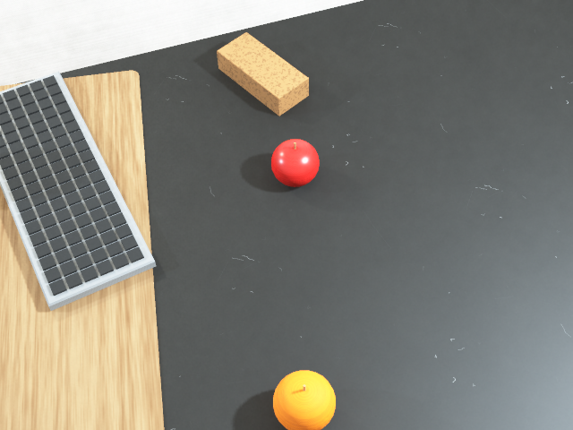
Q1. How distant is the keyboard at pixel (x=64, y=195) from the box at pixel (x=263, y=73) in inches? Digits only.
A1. 12.2

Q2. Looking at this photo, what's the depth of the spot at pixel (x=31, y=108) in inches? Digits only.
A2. 44.6

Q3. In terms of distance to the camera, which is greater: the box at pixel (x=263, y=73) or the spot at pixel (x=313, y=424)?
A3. box at pixel (x=263, y=73)

